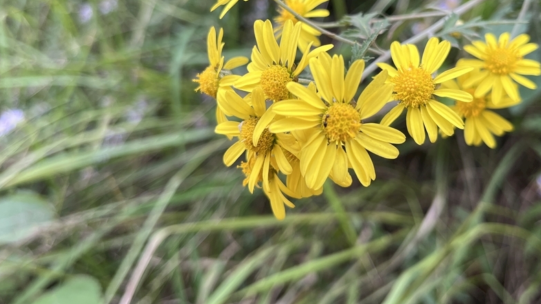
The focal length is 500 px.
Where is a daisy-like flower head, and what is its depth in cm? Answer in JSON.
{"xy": [338, 122], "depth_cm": 8.8}
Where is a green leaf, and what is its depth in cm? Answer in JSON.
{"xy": [16, 216], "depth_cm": 17.2}
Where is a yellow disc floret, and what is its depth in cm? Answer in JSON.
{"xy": [412, 87], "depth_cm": 9.2}
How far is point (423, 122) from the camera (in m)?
0.093
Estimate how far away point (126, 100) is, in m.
0.212
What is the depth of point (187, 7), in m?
0.237
